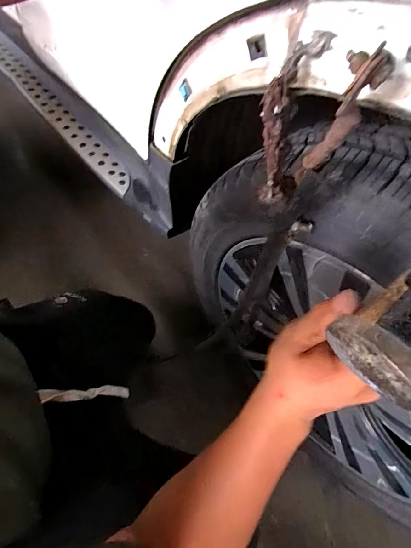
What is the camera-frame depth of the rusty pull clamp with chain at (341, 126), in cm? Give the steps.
Edge pixels: (382, 41), (270, 205)
True span parallel to the image plane ≈ 16.7 cm
Span in the image = sqrt((382 - 270)^2 + (205 - 41)^2) = 199 px
Focal length ≈ 330 px
Depth = focal length * true span / span in the image = 330 * 16.7 / 199 = 27.7 cm
